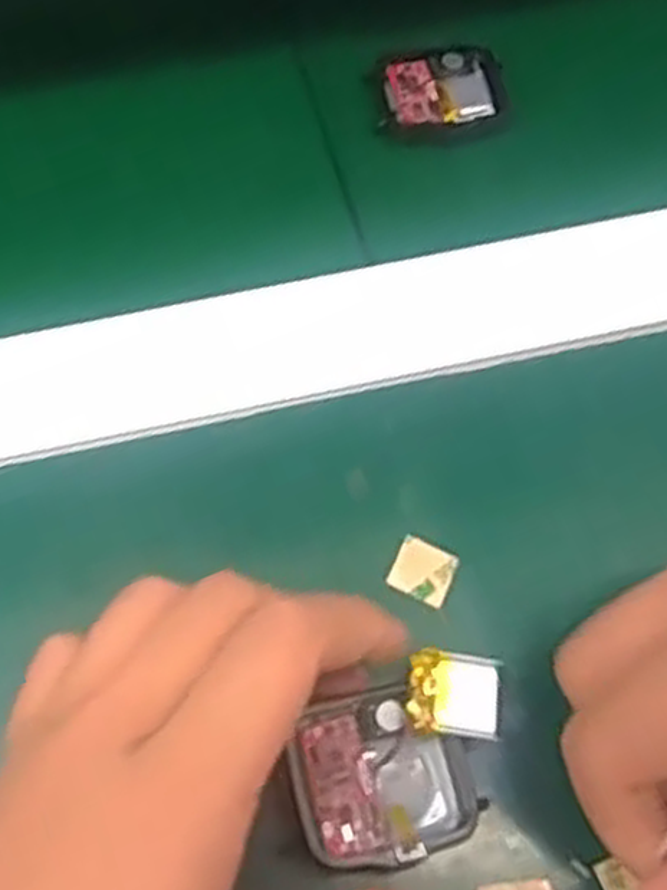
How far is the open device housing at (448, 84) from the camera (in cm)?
36.8
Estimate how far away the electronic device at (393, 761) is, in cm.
25.4
